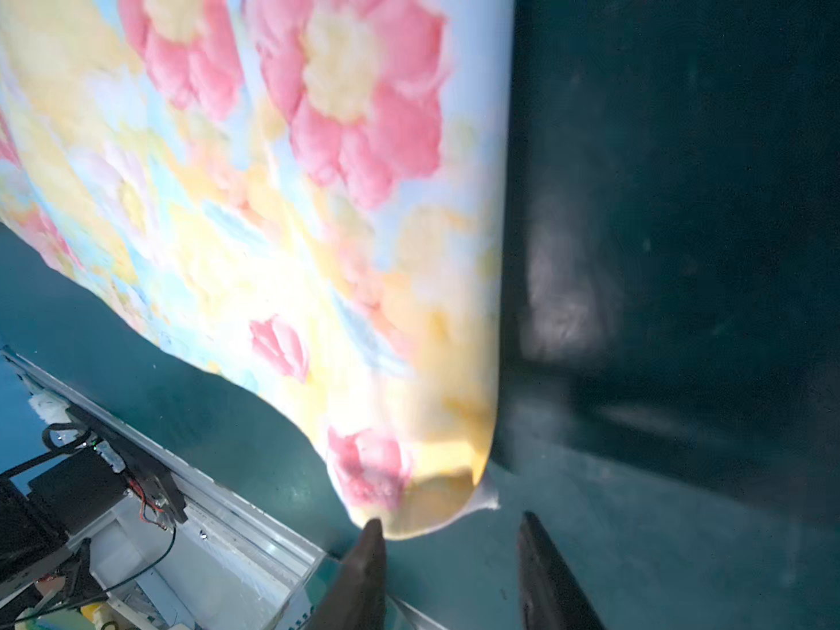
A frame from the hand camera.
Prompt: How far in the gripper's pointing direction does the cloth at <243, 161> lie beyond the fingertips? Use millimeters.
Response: Approximately 46 millimeters.

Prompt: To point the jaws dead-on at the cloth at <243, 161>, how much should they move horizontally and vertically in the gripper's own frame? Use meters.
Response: 0.051 meters to the left, 0.077 meters up.

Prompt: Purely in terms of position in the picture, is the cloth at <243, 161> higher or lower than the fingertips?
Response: Higher.

